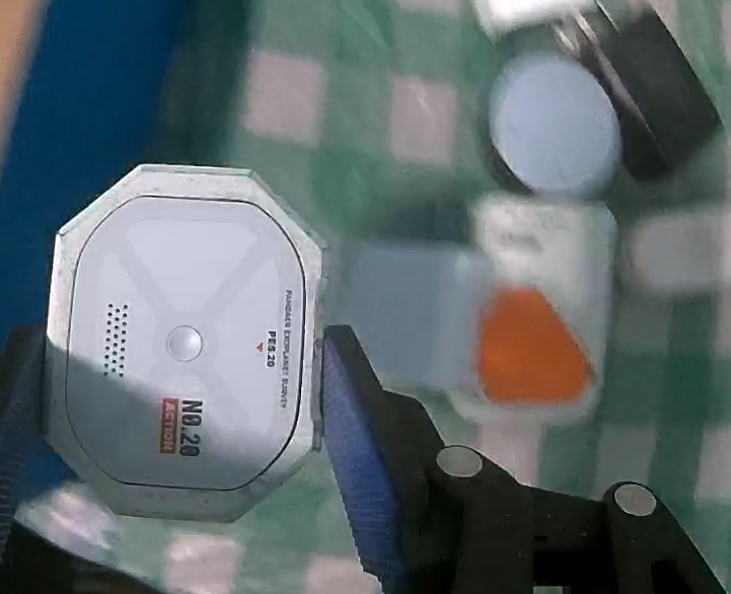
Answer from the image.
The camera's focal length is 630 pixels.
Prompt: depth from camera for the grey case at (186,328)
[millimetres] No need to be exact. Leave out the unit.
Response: 106

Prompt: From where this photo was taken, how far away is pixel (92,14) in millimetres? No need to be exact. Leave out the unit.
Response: 182

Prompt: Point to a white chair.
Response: can't see any white chair

